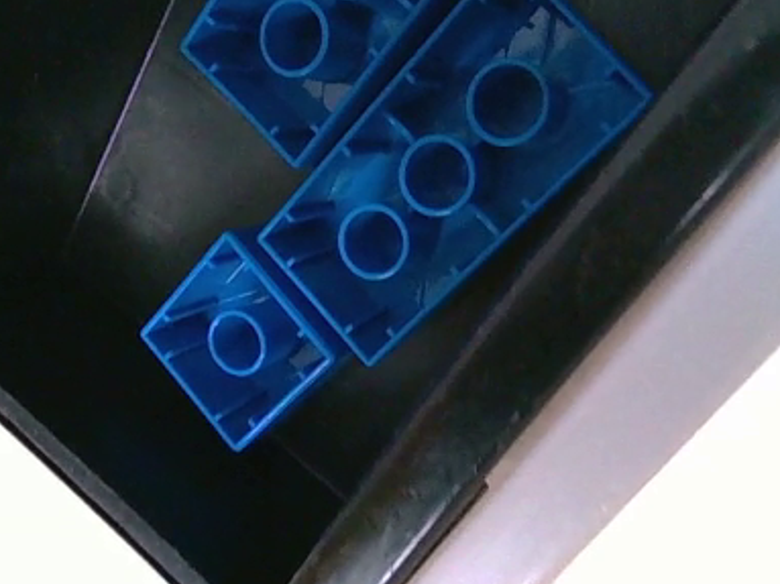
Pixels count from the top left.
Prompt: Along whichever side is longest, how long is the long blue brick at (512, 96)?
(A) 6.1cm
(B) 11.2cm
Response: (A)

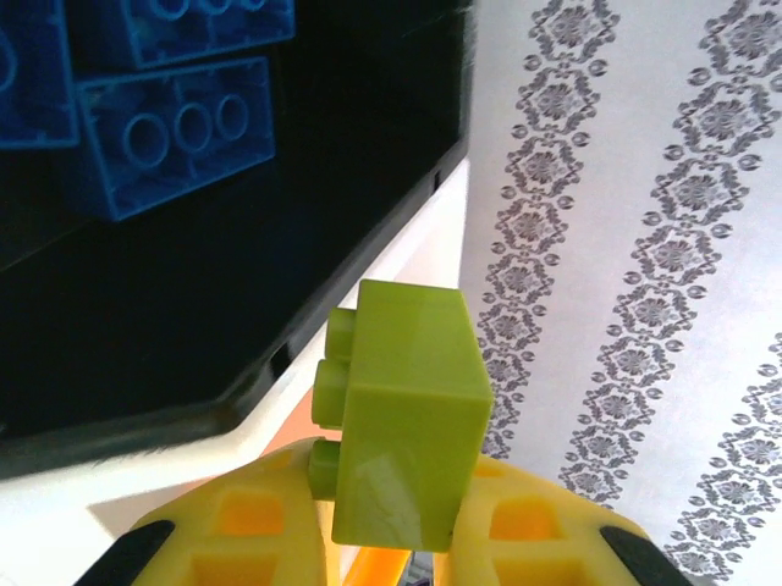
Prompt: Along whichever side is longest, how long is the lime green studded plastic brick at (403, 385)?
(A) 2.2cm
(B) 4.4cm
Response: (B)

